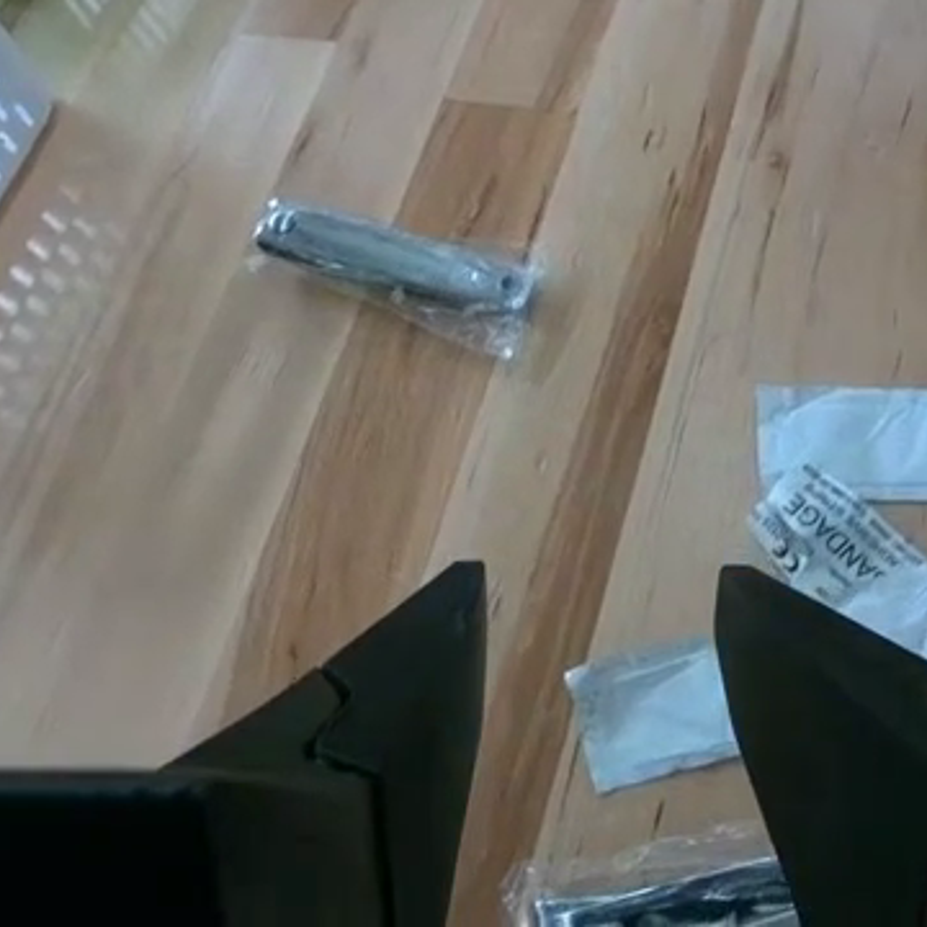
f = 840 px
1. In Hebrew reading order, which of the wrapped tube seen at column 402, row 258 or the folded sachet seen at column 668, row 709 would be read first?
The folded sachet.
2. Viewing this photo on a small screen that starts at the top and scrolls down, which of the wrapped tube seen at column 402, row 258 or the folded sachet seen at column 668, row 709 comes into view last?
The folded sachet.
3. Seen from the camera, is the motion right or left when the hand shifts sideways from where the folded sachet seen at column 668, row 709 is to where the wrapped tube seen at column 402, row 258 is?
Left.
